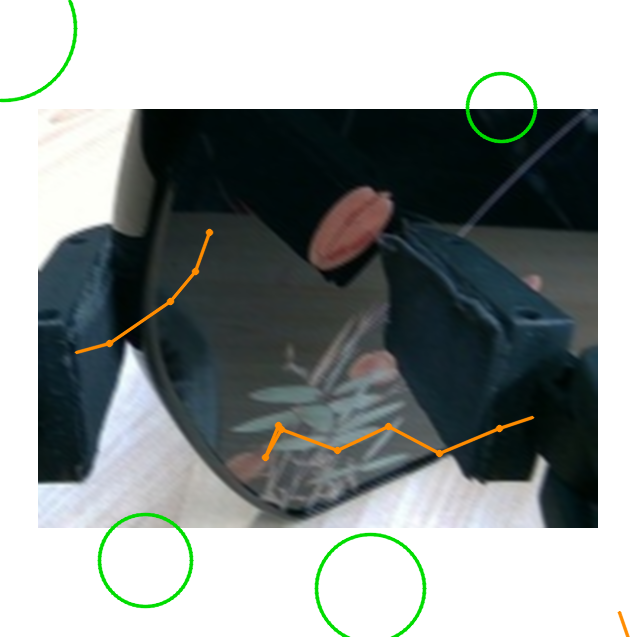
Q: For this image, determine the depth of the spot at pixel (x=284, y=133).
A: 7.7 centimetres
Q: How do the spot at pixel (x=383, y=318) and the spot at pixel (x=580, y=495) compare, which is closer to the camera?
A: the spot at pixel (x=580, y=495)
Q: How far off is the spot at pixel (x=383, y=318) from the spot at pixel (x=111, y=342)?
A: 5.1 centimetres
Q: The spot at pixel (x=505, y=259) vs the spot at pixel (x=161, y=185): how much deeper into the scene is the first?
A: 4.9 centimetres
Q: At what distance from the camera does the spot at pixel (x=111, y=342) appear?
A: 8.7 centimetres
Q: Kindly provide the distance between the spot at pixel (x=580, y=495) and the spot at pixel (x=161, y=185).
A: 6.5 centimetres
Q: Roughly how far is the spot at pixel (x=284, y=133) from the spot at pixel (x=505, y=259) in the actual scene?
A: 6.3 centimetres
